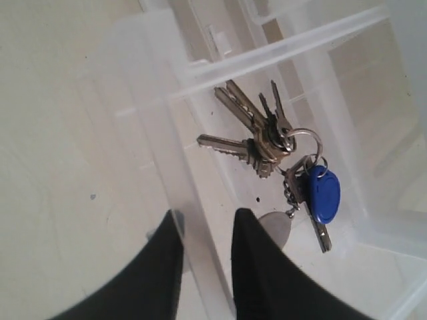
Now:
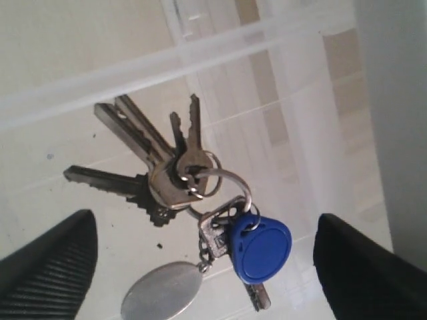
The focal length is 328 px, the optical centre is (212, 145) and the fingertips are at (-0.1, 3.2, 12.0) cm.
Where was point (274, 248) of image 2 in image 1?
[332, 194]
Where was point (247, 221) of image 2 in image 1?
[319, 170]
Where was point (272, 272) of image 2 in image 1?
[332, 215]
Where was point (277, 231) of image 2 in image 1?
[333, 180]
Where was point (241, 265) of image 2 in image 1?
[318, 205]
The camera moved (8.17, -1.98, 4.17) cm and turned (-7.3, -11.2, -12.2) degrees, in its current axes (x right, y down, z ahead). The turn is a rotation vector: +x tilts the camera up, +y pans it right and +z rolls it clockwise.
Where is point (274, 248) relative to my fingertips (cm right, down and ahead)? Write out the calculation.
Match in image 1: (332, 194)
Lens distortion: small
Corrected for the turn = (332, 194) rotated by (7.3, 11.2, 12.2) degrees = (398, 188)
Parallax in x = 398 - 274 = 124 px
Pixels from centre = 398 - 212 = 186 px
Depth = (focal length · move right - pixels from centre · move ahead) / parallax = (328 · 8.17 - 186 · 4.17) / 124 = (2679.76 - 775.62) / 124 = 1904.14 / 124 = 15.4 cm
Right of the camera = (x - centre x) · depth / focal length = (274 - 212) · 15.4 / 328 = 2.9 cm
Down from the camera = (y - centre y) · depth / focal length = (248 - 145) · 15.4 / 328 = 4.8 cm
From the fingertips = (right, down, depth) - fingertips = (2.9, 4.8, 15.4) - (-0.1, 3.2, 12.0) = (3.0, 1.6, 3.4) cm
Between the fingers? no
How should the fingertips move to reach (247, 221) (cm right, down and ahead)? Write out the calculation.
Match in image 1: (319, 170)
Lens distortion: small
Corrected for the turn = (319, 170) rotated by (7.3, 11.2, 12.2) degrees = (390, 160)
Parallax in x = 390 - 247 = 143 px
Pixels from centre = 390 - 212 = 178 px
Depth = (focal length · move right - pixels from centre · move ahead) / parallax = (328 · 8.17 - 178 · 4.17) / 143 = (2679.76 - 742.26) / 143 = 1937.5 / 143 = 13.5 cm
Right of the camera = (x - centre x) · depth / focal length = (247 - 212) · 13.5 / 328 = 1.4 cm
Down from the camera = (y - centre y) · depth / focal length = (221 - 145) · 13.5 / 328 = 3.1 cm
From the fingertips = (right, down, depth) - fingertips = (1.4, 3.1, 13.5) - (-0.1, 3.2, 12.0) = (1.5, -0.1, 1.5) cm
Between the fingers? maybe
